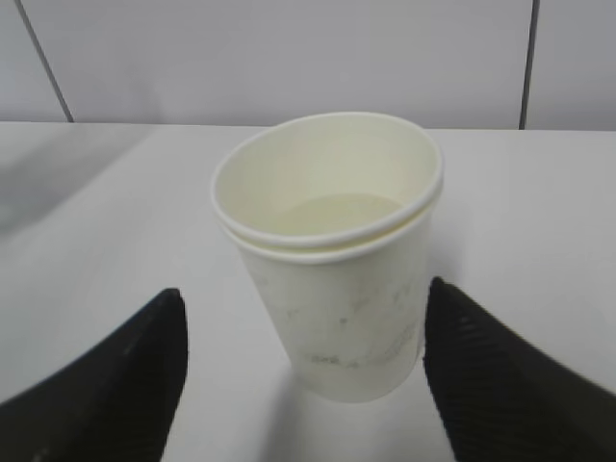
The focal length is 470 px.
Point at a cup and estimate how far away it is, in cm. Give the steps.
Position in the image: (323, 201)
Endpoints: (296, 120), (416, 358)
Apparent size = sqrt((416 - 296)^2 + (358 - 120)^2) = 267 px
Physical size: about 10.2 cm
Distance = focal length * physical size / apparent size = 470 * 10.2 / 267 = 18.0 cm
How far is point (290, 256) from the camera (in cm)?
12.5
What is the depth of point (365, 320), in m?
0.14
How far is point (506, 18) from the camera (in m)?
0.29
